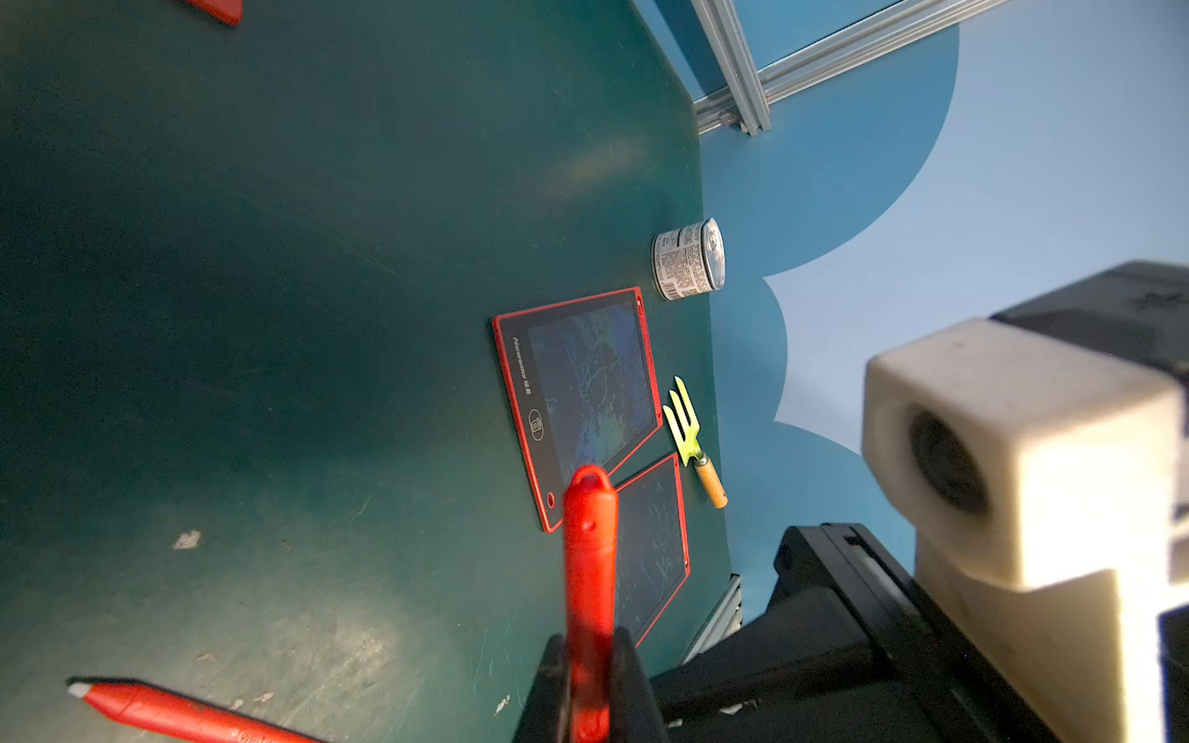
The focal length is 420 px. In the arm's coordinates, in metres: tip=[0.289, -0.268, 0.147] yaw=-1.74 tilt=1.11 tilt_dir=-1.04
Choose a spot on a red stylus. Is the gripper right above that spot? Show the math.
Red stylus: pixel (589, 547)
Going straight down, the gripper lands at: (311, 569)
Error right in the picture ~ -0.018 m (measured parallel to the ground, though from here the point appears right of the landing spot)
Error up in the picture ~ 0.023 m
Picture right, in the arm's axes = (cos(yaw), sin(yaw)) = (cos(-1.74), sin(-1.74)) = (-0.168, -0.986)
Picture up, in the arm's axes = (-sin(yaw), cos(yaw)) = (0.986, -0.168)
Move = error right * picture right + error up * picture up = -0.018 * (-0.168, -0.986) + 0.023 * (0.986, -0.168) = (0.026, 0.014) m
Goal = tip + move = (0.289, -0.268) + (0.026, 0.014) = (0.315, -0.254) m
Distance to move = sqrt(0.026**2 + 0.014**2) = 0.030 m
Lined up (within 0.02 m)? 0.030 >= 0.02, so no
